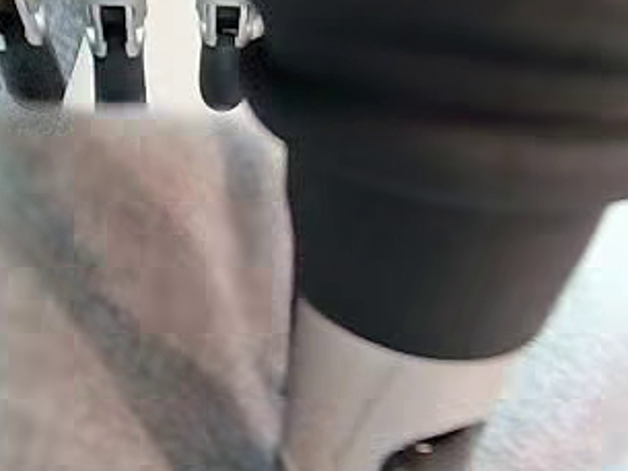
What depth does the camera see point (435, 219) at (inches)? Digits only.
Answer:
2.4
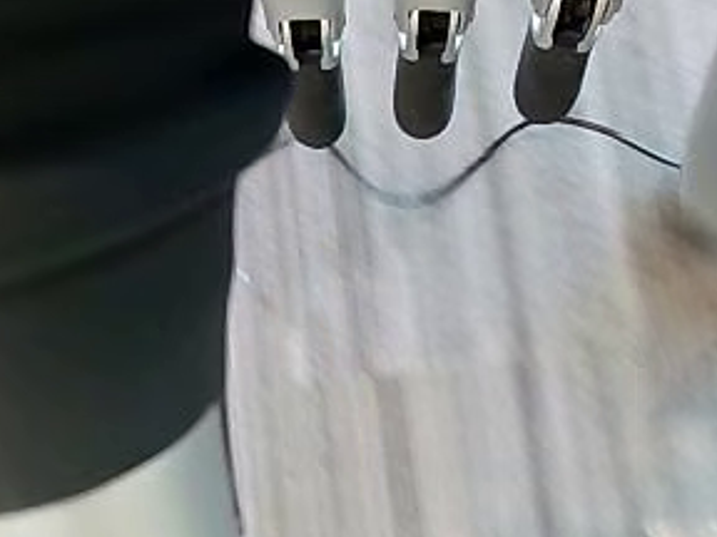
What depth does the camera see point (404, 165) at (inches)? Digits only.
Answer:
24.3
